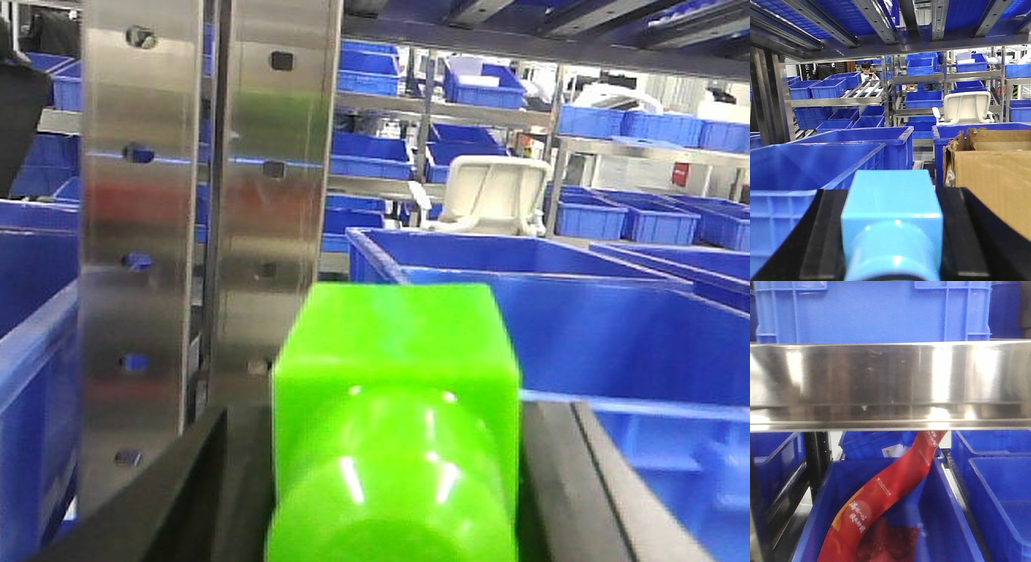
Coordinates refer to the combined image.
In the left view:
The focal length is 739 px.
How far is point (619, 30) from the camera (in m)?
1.097
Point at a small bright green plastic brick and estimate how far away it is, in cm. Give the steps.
Pixel: (394, 425)
Edges: (273, 458), (518, 458)
Size in the image = 518 - 273 = 245 px
Physical size ≈ 3.1 cm
Depth = focal length × physical size / size in the image = 739 × 3.1 / 245 = 9.4 cm
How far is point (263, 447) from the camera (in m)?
0.110
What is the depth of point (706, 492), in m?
0.342
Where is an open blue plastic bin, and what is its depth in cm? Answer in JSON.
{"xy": [701, 350], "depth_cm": 71.7}
